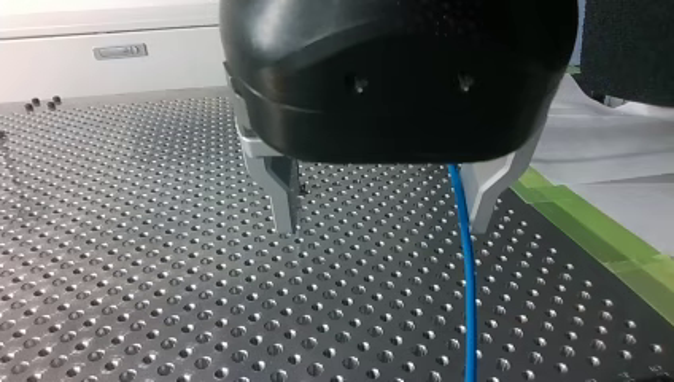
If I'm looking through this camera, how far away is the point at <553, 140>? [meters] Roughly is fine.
0.57
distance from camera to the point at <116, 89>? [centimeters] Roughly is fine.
117
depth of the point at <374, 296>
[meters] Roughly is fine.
0.32
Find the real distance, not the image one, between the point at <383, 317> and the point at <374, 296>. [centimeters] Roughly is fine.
2
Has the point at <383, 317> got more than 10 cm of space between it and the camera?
yes
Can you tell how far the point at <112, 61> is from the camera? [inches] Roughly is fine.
45
